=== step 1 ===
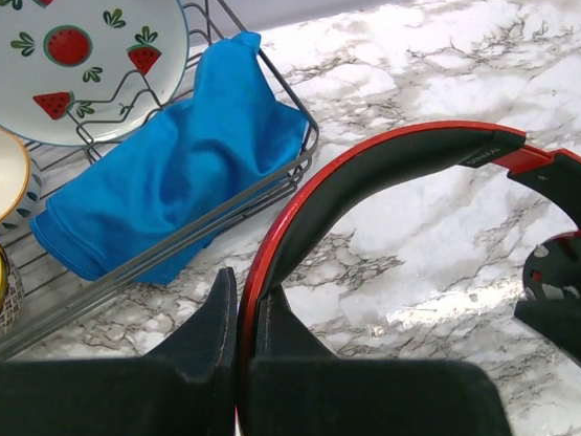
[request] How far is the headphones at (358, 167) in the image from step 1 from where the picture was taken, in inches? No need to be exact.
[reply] ~5 inches.
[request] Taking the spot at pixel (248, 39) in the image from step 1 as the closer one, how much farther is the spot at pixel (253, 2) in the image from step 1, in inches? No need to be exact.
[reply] ~6 inches.
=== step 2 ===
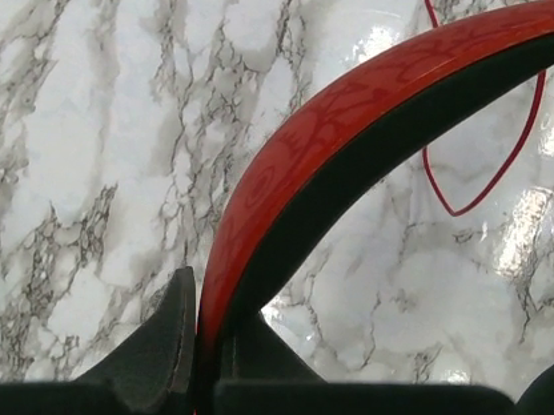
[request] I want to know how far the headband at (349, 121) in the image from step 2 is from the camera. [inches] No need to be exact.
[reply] ~4 inches.
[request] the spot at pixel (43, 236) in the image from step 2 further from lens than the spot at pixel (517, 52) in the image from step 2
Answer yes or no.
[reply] Yes.
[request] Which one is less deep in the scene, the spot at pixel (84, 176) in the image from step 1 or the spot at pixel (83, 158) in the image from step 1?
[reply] The spot at pixel (84, 176) in the image from step 1.
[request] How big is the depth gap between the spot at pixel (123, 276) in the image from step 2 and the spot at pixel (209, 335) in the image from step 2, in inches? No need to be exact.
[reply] ~12 inches.
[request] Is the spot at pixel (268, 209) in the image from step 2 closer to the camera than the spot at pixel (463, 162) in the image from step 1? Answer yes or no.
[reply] Yes.
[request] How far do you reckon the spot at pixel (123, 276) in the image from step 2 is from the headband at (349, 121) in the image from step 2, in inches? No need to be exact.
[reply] ~13 inches.
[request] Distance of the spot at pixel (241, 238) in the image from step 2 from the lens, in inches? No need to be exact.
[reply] ~4 inches.
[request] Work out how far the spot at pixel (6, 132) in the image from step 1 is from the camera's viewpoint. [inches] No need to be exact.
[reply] ~15 inches.
